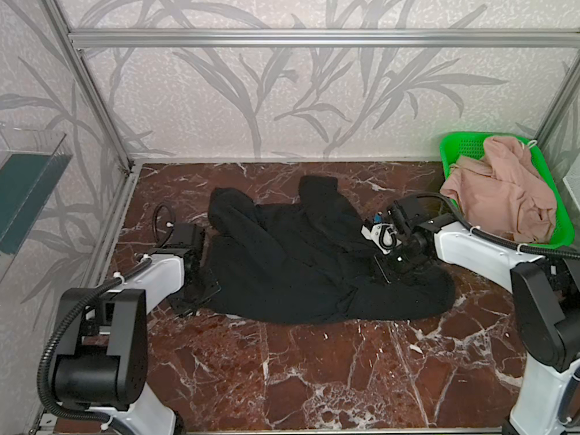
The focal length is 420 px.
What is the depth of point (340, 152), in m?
1.270
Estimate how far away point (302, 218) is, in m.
1.084
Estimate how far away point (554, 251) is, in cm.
54.2
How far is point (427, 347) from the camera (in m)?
0.895
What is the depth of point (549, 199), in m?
1.036
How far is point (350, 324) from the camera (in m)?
0.925
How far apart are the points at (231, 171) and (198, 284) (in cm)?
47.7
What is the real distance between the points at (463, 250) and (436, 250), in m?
0.061
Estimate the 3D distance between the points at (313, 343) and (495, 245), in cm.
46.3
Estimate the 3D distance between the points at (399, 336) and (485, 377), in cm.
18.4
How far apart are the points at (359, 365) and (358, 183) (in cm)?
50.5
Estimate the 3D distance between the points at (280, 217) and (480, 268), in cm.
56.6
